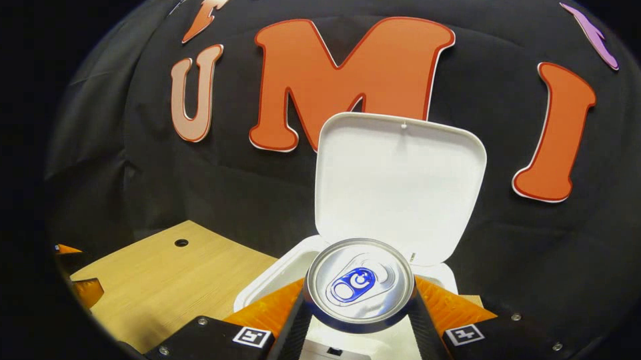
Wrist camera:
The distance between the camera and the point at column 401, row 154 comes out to 0.208 m.
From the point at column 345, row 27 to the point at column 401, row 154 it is 0.258 m.
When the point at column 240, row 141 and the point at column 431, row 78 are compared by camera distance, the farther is the point at column 240, row 141.
